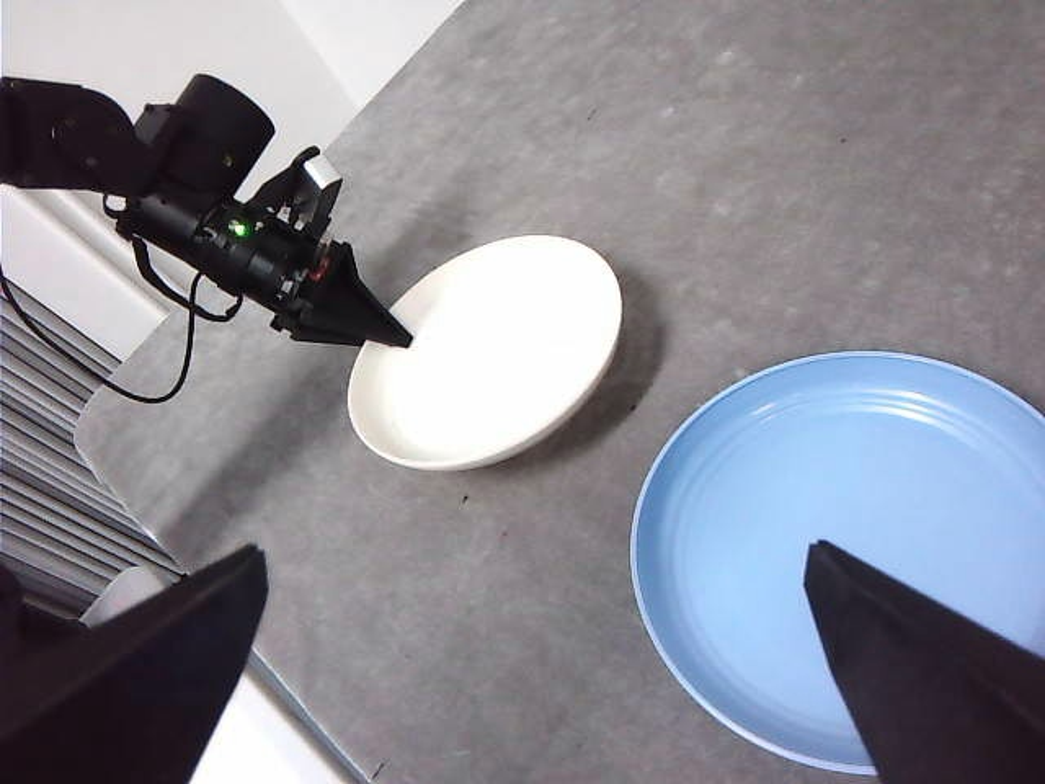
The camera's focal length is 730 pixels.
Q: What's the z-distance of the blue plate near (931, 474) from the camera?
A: 0.347 m
